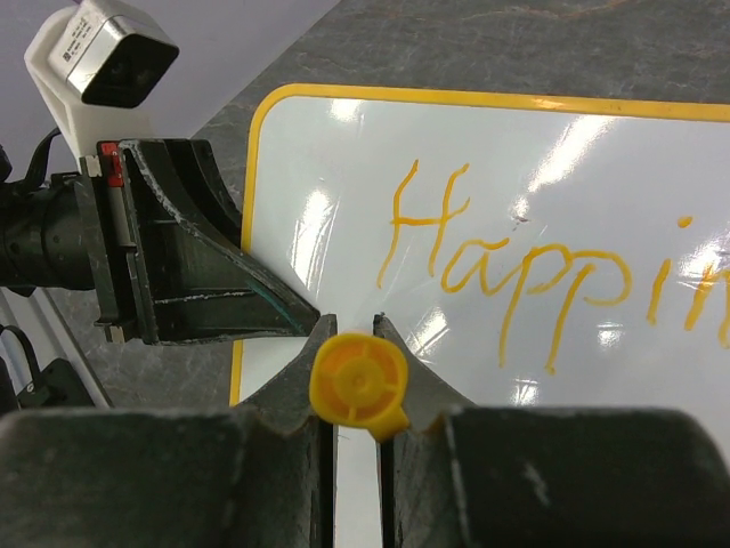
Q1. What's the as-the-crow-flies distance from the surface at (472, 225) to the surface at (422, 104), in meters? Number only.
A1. 0.057

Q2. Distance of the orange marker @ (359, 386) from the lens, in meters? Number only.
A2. 0.078

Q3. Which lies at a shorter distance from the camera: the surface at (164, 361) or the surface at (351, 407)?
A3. surface at (351, 407)

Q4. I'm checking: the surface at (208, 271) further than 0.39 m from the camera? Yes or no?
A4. no

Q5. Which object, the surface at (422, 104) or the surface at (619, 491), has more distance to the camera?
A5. surface at (422, 104)

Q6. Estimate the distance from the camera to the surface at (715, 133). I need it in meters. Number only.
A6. 0.155

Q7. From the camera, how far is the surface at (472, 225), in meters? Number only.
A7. 0.192

